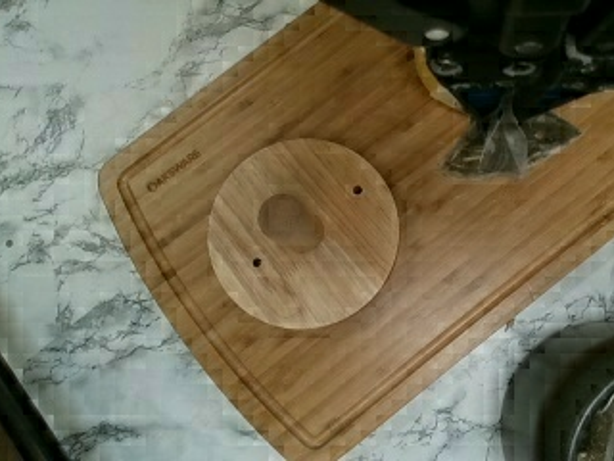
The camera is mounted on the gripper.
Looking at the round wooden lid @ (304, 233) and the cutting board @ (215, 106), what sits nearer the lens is the round wooden lid.
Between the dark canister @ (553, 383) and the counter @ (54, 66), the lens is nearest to the dark canister.
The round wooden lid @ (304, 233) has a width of 5.6 in.
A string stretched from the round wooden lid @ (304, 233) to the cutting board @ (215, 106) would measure 6.7 in.
